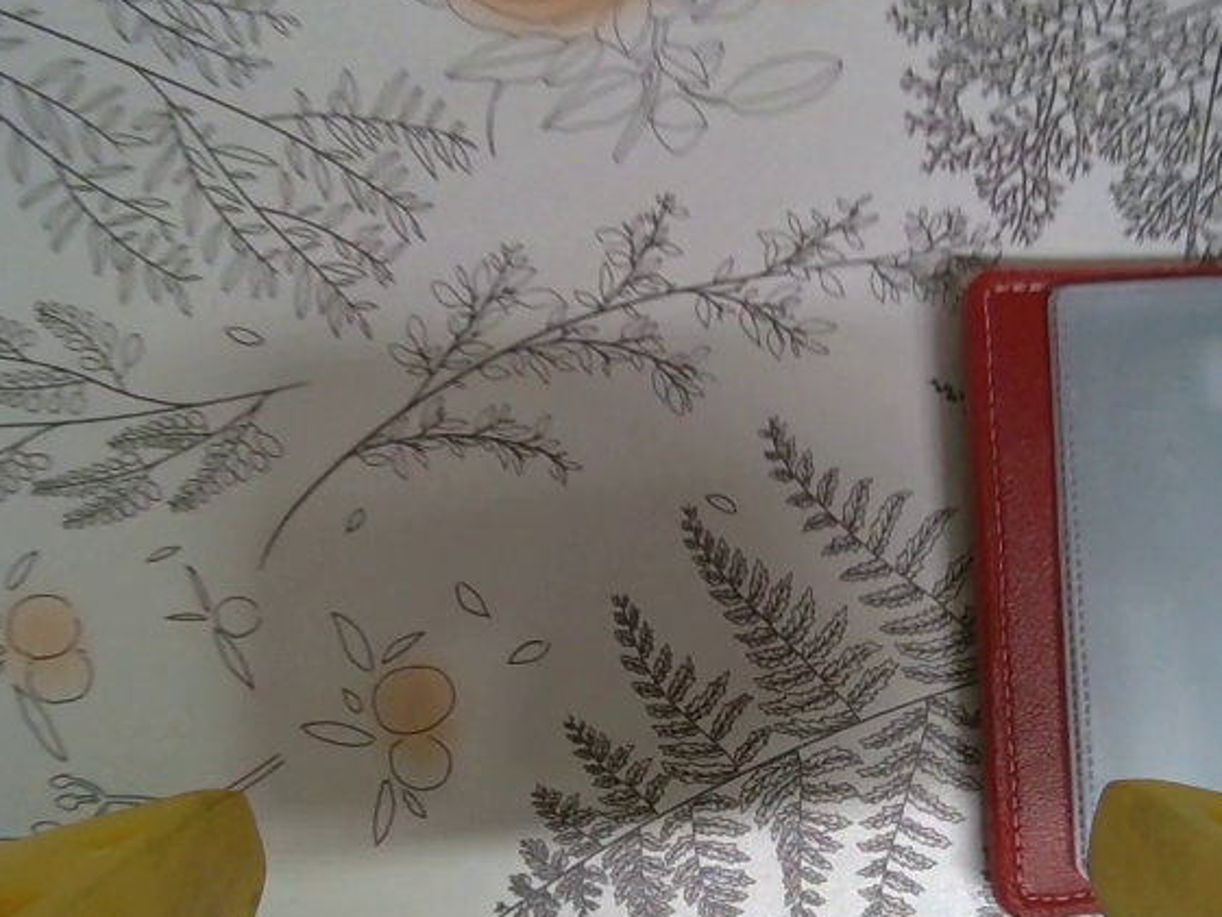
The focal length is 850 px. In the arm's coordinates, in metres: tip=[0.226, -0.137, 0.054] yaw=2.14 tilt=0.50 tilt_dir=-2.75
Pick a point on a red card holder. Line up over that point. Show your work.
Red card holder: at (1035, 876)
Where the gripper would land: (652, 738)
Offset right in the image: about 0.060 m
Offset up in the image: about -0.023 m
Image right, in the arm's axes = (cos(yaw), sin(yaw)) = (cos(2.14), sin(2.14)) = (-0.539, 0.842)
Image up, in the arm's axes = (-sin(yaw), cos(yaw)) = (-0.842, -0.539)
Move = offset right * image right + offset up * image up = 0.060 * (-0.539, 0.842) + (-0.023) * (-0.842, -0.539) = (-0.013, 0.063) m
Goal = tip + move = (0.226, -0.137) + (-0.013, 0.063) = (0.213, -0.074) m
Distance to move = sqrt((-0.013)^2 + 0.063^2) = 0.064 m
Lined up to begin with (within 0.02 m)? 0.064 >= 0.02, so no
